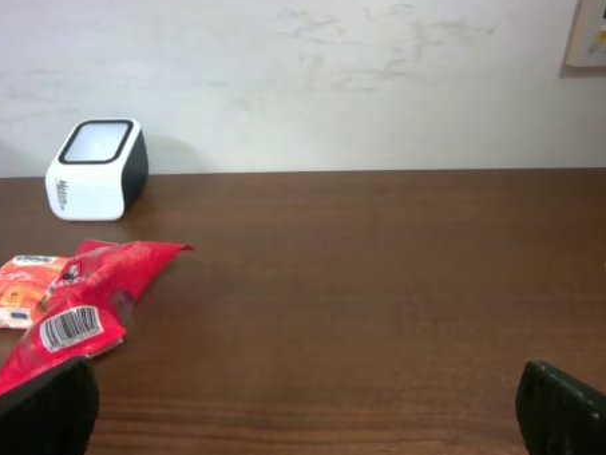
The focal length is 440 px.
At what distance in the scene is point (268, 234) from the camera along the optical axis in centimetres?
47.9

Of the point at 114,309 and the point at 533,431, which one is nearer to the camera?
the point at 533,431

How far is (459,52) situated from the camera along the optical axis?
56.1 cm

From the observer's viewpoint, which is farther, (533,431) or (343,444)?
(343,444)

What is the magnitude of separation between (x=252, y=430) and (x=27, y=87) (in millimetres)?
556

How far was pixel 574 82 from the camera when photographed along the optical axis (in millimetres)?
581

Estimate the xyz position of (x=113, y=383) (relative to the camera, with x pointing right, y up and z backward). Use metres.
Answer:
(-0.134, -0.110, -0.307)

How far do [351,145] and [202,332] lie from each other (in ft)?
1.219

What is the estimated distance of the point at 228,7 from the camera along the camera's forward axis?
531mm

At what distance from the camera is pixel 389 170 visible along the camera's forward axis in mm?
626

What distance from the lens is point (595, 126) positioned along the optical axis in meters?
0.612

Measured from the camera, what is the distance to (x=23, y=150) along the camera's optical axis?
24.61 inches

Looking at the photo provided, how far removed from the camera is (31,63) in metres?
0.564

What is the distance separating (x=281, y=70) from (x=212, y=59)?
0.091 m

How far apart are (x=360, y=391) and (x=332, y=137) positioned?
0.401m

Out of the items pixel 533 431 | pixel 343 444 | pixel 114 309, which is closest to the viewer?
pixel 533 431

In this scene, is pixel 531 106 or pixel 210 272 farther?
pixel 531 106

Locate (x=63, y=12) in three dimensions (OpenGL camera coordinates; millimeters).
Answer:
(-298, 268, -534)

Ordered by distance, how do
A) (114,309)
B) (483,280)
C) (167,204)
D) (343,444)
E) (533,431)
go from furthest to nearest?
(167,204), (483,280), (114,309), (343,444), (533,431)

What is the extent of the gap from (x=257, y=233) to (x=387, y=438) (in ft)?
0.884

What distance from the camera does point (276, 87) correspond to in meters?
0.580

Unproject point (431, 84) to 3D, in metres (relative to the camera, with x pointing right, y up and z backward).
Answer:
(0.173, 0.192, -0.581)

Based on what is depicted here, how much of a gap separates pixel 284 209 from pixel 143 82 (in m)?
0.261
